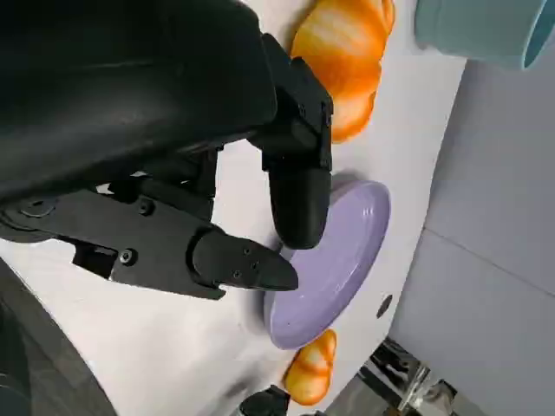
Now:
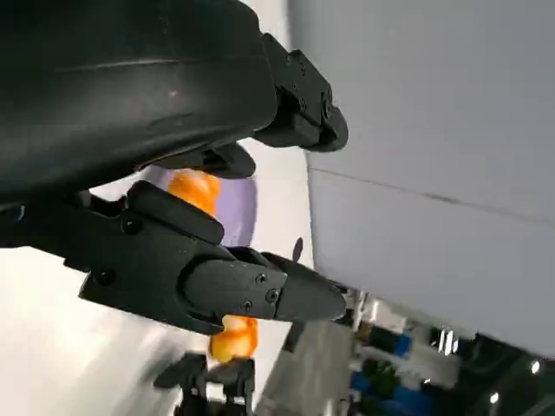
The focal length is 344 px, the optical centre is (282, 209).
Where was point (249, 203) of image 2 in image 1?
[373, 247]
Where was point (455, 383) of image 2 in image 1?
out of view
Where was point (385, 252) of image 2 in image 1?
[480, 343]
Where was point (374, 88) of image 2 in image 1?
[535, 171]
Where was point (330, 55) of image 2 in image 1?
[497, 125]
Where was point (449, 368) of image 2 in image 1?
out of view
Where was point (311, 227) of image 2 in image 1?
[403, 287]
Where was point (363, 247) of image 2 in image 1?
[455, 328]
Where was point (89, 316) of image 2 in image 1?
[218, 308]
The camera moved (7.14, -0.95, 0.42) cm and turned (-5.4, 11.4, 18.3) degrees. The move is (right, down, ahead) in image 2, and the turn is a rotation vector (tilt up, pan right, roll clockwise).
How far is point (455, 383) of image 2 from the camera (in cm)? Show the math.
In image 1: out of view, so can't triangulate
Estimated depth: about 274.8 cm
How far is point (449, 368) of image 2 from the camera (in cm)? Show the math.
In image 1: out of view, so can't triangulate
Estimated depth: about 276.0 cm
